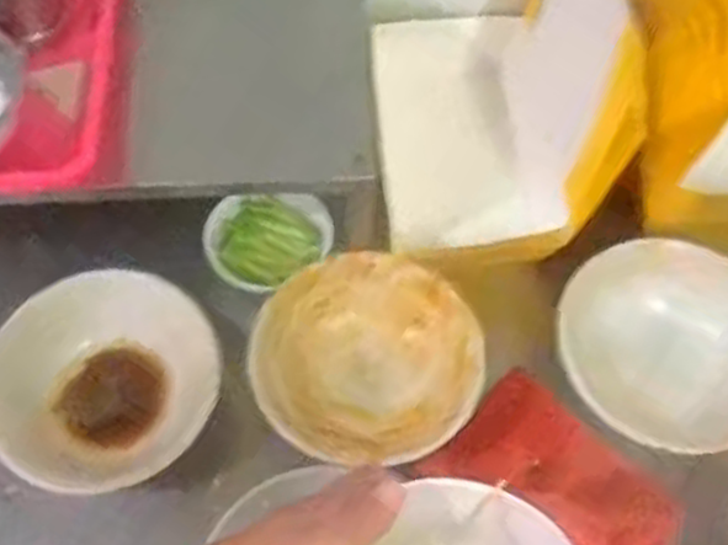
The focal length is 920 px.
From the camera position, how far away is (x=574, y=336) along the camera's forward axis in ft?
2.146

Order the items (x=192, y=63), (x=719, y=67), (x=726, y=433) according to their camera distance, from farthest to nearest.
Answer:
(x=192, y=63), (x=726, y=433), (x=719, y=67)

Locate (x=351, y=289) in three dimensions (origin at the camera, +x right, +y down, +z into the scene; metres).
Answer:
(-0.009, 0.013, 0.668)

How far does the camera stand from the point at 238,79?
0.706 metres

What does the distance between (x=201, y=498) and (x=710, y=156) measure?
0.472 m

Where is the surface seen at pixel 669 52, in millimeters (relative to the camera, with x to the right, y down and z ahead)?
(184, -133, 557)

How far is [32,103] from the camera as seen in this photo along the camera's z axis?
23.95 inches

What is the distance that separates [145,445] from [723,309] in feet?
1.349

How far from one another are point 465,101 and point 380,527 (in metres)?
0.430

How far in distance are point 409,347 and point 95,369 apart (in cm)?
22.8

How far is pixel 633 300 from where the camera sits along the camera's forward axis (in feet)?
2.151

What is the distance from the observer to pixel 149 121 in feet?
2.258

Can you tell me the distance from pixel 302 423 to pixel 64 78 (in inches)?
11.36

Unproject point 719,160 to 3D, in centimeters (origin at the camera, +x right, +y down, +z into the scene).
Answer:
(28.1, -8.8, 73.0)

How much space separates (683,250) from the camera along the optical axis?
2.150 feet

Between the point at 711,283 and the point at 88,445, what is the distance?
0.456 meters

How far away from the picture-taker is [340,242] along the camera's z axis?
66.4 centimetres

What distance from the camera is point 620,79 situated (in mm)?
571

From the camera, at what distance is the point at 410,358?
2.190 ft

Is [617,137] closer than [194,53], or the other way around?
[617,137]

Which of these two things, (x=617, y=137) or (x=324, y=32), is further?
(x=324, y=32)

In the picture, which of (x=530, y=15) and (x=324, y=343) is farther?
(x=530, y=15)

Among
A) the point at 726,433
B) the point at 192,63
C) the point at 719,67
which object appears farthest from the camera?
the point at 192,63
